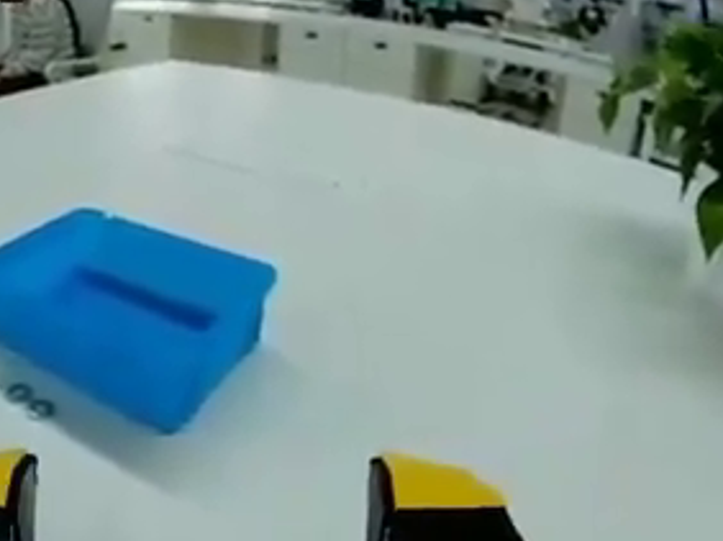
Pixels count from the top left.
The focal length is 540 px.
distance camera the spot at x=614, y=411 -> Looks like 34.8 centimetres.
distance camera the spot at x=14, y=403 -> Looks like 25.3 centimetres.
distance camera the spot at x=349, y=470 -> Looks like 27.6 centimetres.
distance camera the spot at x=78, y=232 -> Looks like 35.8 centimetres.
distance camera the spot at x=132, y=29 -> Looks like 296.2 centimetres.
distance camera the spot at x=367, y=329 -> Looks like 39.0 centimetres.
